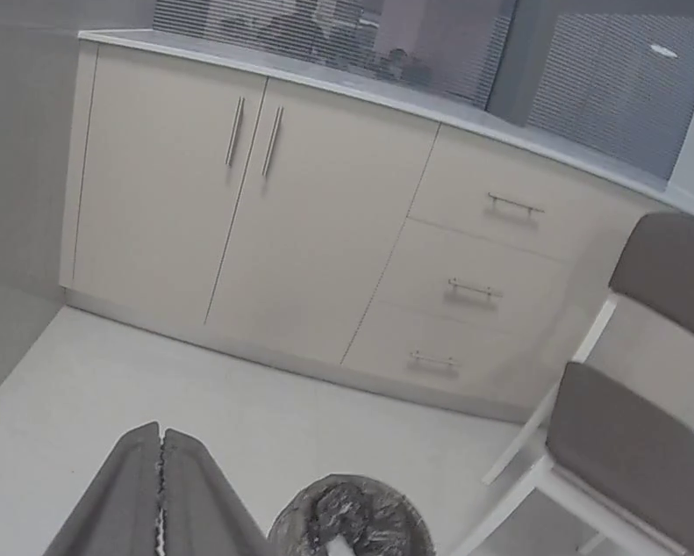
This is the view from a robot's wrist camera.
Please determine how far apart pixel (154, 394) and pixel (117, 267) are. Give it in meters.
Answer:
0.338 m
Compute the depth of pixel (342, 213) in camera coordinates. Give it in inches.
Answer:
Close to 40.8 in.
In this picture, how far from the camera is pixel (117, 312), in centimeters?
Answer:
Pixel (117, 312) sits about 117.0 cm away.
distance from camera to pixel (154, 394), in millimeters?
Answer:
Close to 1051 mm.
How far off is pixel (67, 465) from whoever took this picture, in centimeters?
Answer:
Depth: 78.6 cm.
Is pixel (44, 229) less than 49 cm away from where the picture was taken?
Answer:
No
